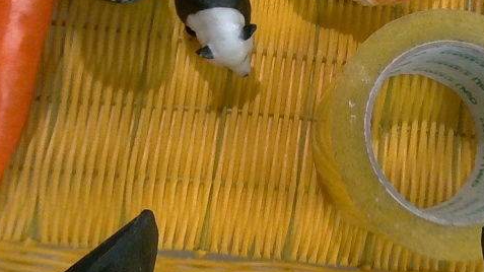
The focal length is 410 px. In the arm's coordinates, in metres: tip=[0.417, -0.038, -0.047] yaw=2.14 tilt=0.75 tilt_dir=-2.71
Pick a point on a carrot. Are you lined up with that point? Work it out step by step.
Carrot: at (1, 47)
Where the gripper would land if lowered vertically: (264, 229)
Offset right in the image ≈ -0.124 m
Offset up in the image ≈ 0.077 m
Image right, in the arm's axes = (cos(yaw), sin(yaw)) = (cos(2.14), sin(2.14)) = (-0.539, 0.842)
Image up, in the arm's axes = (-sin(yaw), cos(yaw)) = (-0.842, -0.539)
Move = offset right · image right + offset up · image up = -0.124 · (-0.539, 0.842) + 0.077 · (-0.842, -0.539) = (0.002, -0.146) m
New position = tip + move = (0.417, -0.038) + (0.002, -0.146) = (0.419, -0.184) m
Length of the move = √(0.002² + (-0.146)²) = 0.146 m
Lined up (within 0.02 m)? 0.146 ≥ 0.02, so no
